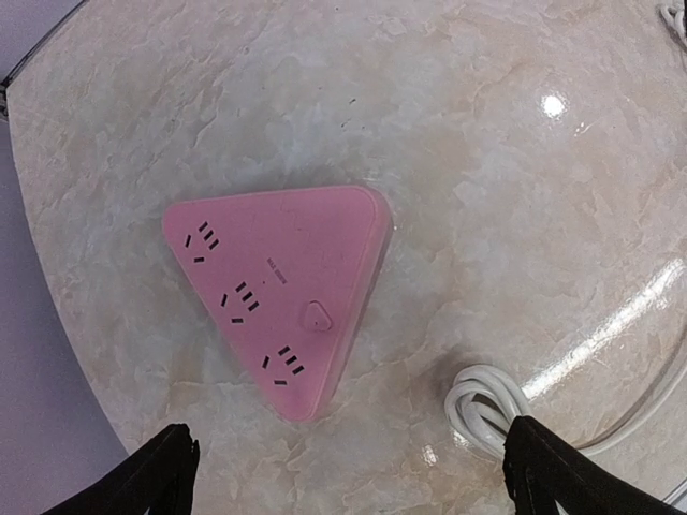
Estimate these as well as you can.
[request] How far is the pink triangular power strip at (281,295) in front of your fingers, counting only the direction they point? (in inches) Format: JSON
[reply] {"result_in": 4.1}
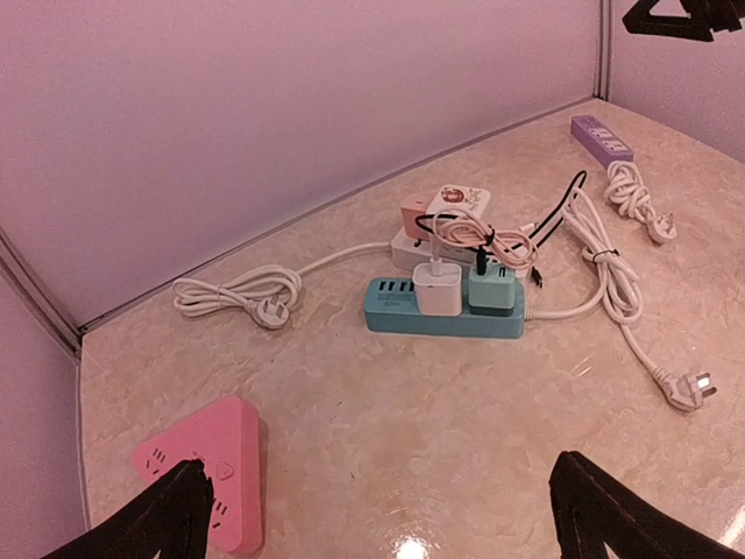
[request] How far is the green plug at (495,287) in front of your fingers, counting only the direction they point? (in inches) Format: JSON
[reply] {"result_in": 9.6}
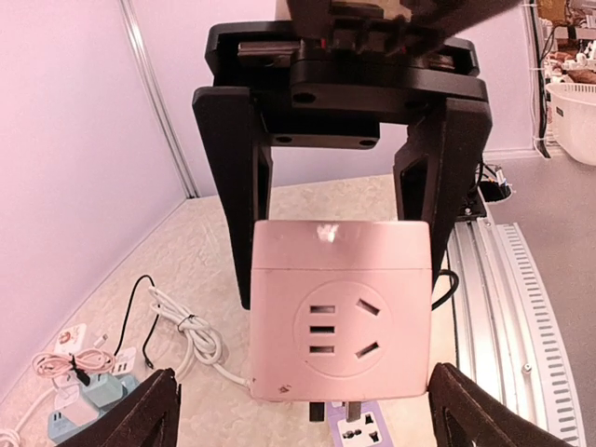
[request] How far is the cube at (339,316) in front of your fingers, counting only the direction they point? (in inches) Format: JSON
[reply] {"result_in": 0.5}
